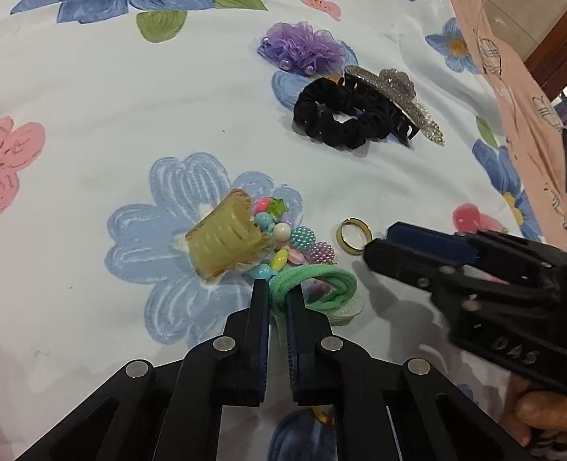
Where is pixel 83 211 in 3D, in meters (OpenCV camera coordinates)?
(-0.104, -0.009, 0.121)

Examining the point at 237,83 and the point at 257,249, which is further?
the point at 237,83

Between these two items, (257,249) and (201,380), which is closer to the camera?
(201,380)

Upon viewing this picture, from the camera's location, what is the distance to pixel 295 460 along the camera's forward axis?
3.78 inches

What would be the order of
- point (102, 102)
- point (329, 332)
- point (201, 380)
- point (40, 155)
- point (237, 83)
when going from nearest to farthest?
point (201, 380) → point (329, 332) → point (40, 155) → point (102, 102) → point (237, 83)

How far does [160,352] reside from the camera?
0.360 ft

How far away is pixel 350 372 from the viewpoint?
69mm

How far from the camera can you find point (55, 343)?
0.090 m

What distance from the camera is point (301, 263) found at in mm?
150

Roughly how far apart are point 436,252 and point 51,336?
211mm

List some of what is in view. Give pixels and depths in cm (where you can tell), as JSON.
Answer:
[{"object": "green hair tie", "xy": [326, 282]}, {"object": "flowered cloth", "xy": [105, 108], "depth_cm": 14.8}]

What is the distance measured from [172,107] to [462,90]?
19.23 inches

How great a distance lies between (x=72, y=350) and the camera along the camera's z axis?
0.304ft

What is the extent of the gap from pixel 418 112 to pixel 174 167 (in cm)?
22.0

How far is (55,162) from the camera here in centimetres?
12.4

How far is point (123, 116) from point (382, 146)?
0.196 metres

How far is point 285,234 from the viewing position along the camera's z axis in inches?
5.83

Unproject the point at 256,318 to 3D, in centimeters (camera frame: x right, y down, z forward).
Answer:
(-0.9, 3.0, 9.3)
